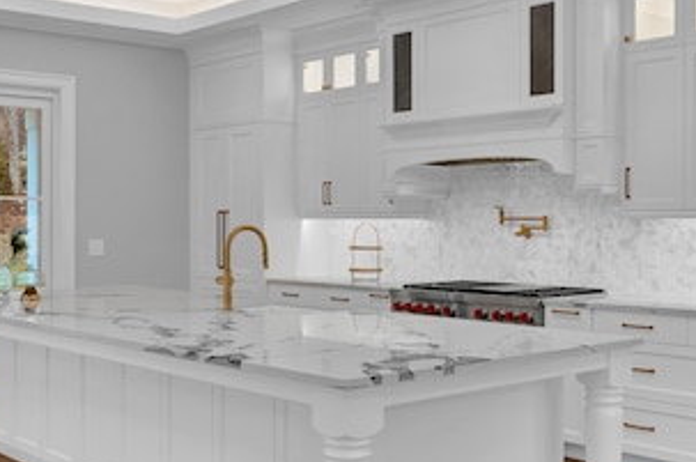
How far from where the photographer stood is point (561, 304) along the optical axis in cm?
502

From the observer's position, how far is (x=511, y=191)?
5.99 meters

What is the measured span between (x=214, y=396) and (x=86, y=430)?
1091mm

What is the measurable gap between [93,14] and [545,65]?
310 cm

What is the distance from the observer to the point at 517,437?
11.1 ft

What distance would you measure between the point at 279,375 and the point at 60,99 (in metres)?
4.85

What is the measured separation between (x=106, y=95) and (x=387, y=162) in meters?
2.34

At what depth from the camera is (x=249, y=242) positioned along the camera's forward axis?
712 cm

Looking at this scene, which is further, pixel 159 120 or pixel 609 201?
pixel 159 120

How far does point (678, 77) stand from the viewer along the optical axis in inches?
191

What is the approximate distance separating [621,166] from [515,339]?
2.11 metres

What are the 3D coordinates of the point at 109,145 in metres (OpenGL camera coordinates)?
(-1.72, 0.61, -7.20)

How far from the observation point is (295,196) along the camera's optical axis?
7.07 metres

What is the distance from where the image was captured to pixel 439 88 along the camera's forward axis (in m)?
5.60

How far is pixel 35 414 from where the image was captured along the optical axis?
4.69 m

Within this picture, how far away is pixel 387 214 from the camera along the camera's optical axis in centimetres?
641

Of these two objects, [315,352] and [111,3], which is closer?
[315,352]

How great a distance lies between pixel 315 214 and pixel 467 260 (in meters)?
1.20

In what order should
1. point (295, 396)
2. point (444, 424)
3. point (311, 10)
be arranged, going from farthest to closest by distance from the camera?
point (311, 10) → point (444, 424) → point (295, 396)

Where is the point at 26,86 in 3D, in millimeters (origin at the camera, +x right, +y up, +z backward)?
(-2194, 987, -6811)

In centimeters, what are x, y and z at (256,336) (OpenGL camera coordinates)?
(-30, -35, -329)

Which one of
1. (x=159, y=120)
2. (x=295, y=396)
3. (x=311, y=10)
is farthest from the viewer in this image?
(x=159, y=120)

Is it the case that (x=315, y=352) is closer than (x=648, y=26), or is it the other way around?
(x=315, y=352)
